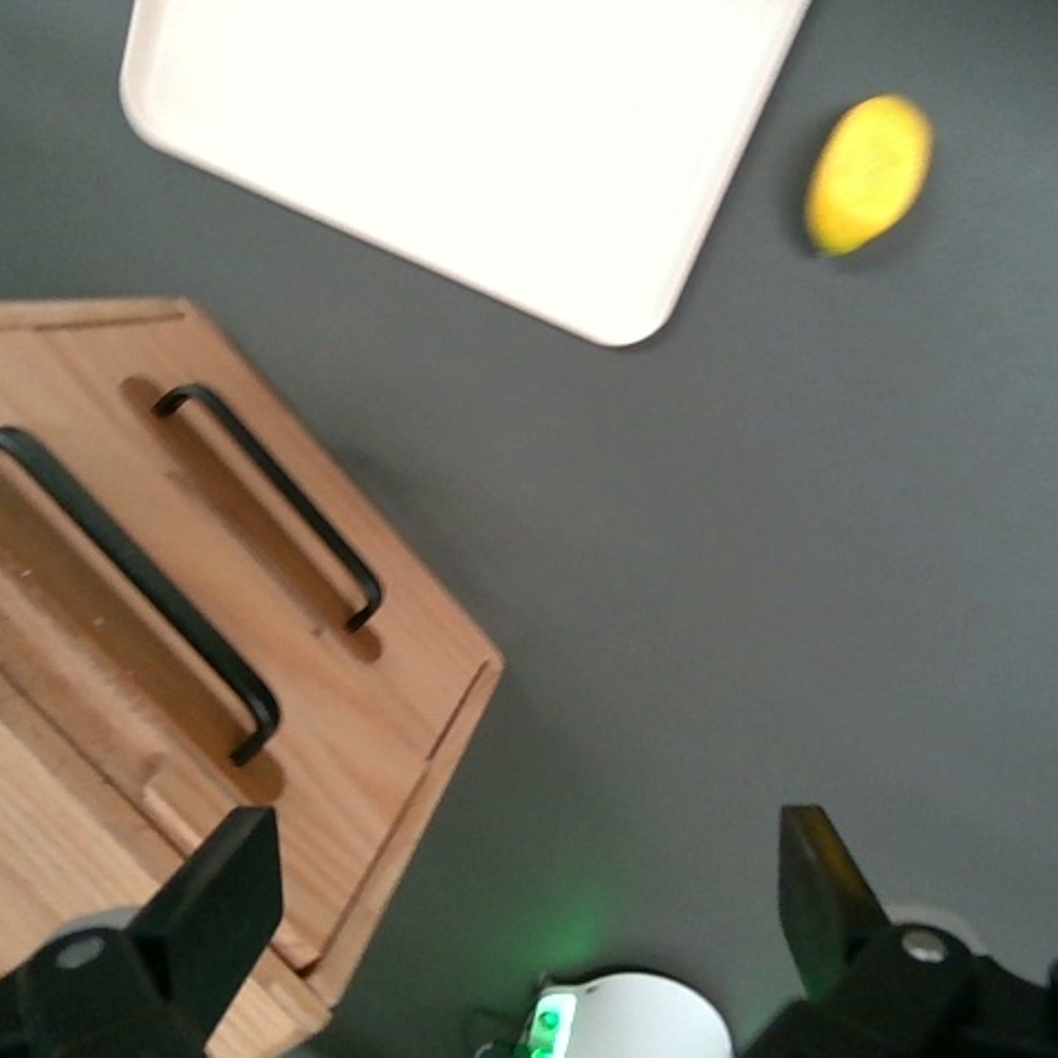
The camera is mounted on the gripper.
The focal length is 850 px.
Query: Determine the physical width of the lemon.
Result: 5.7 cm
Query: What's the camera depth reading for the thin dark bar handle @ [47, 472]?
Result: 32.5 cm
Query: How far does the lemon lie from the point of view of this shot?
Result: 46.2 cm
